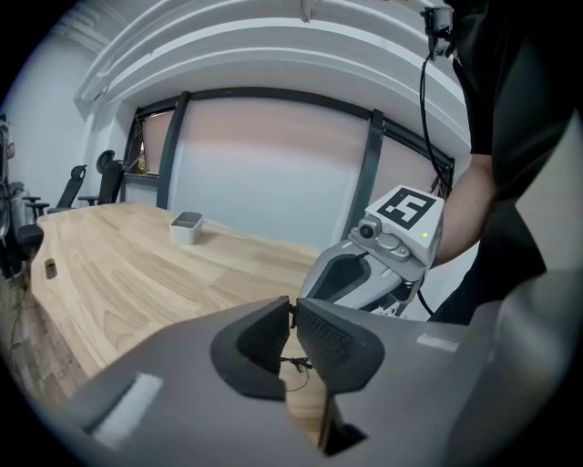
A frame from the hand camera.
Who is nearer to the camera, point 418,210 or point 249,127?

point 418,210

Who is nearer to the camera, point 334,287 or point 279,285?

point 334,287

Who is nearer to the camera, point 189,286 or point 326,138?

point 189,286

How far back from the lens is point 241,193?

105.3 cm

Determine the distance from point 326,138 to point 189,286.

118.3 cm

